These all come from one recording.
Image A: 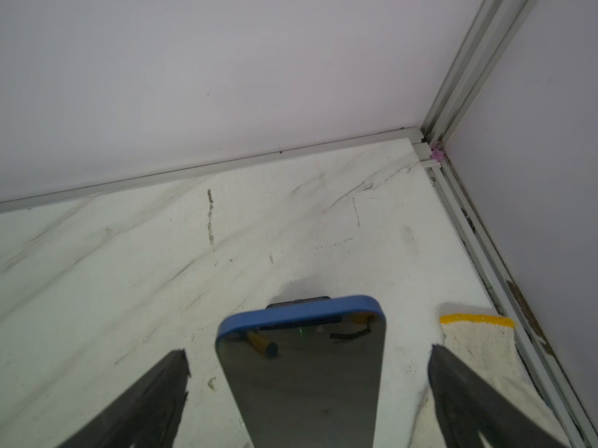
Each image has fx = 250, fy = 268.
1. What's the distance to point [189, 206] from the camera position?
310 mm
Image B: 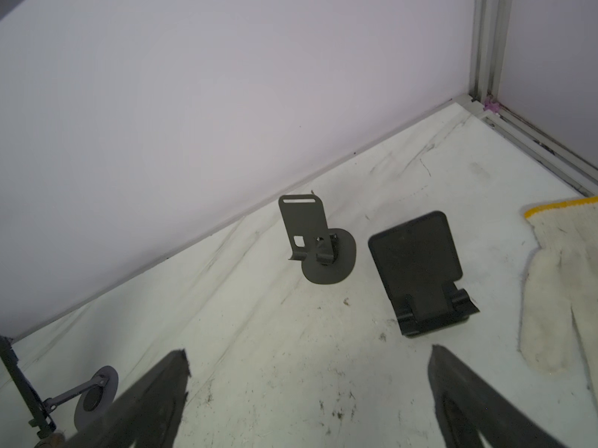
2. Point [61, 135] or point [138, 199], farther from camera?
point [138, 199]
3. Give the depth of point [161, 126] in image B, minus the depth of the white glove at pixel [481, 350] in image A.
139 mm
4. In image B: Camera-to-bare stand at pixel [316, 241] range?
312 mm
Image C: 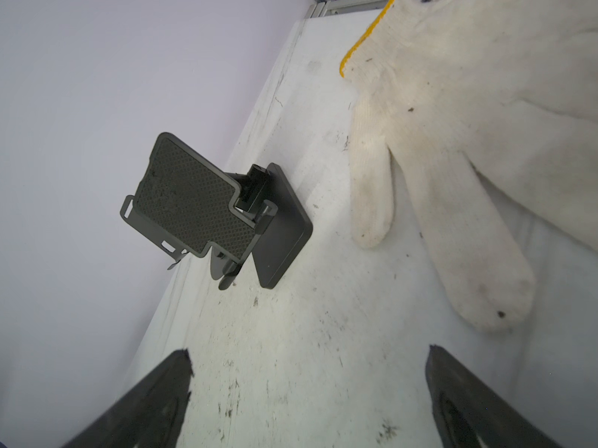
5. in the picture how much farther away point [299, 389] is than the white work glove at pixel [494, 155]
60 mm
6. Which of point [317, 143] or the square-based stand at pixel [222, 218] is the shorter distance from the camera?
the square-based stand at pixel [222, 218]
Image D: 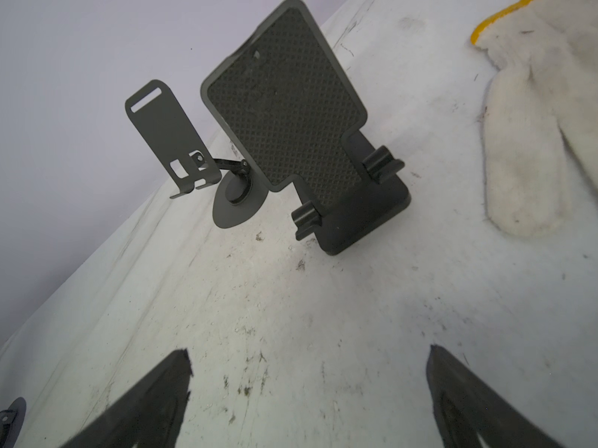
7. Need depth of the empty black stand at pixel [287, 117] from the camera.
136 mm
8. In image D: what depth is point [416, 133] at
185 mm
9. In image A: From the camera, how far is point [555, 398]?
254 mm
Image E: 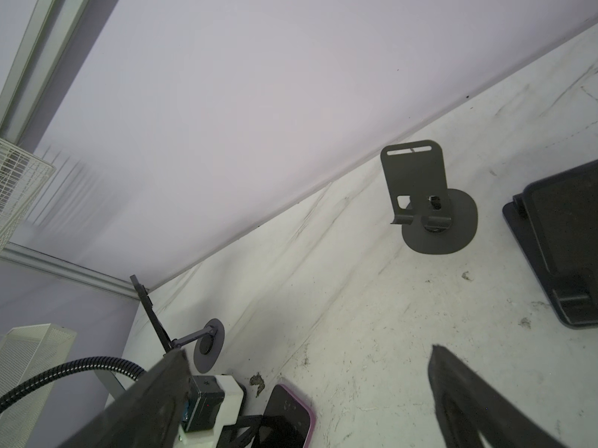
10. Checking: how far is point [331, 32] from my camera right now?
309 mm
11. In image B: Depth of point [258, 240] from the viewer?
442 mm
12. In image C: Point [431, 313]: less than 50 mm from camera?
no
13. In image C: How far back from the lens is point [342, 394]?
140 mm
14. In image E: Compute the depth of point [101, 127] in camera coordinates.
399 mm
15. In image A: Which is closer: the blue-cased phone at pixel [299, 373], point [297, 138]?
the blue-cased phone at pixel [299, 373]
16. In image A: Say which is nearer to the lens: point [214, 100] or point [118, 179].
point [214, 100]
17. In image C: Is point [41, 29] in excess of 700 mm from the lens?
no
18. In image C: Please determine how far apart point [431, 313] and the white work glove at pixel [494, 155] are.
70 mm
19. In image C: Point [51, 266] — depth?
456 mm
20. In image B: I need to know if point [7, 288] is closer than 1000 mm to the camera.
yes
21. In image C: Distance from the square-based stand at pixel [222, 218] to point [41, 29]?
356 mm
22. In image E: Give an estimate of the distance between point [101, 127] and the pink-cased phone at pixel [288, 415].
471 mm
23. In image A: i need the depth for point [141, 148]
316 mm
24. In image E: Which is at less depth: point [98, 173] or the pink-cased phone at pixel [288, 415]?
the pink-cased phone at pixel [288, 415]
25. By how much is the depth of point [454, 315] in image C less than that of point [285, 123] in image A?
219 mm
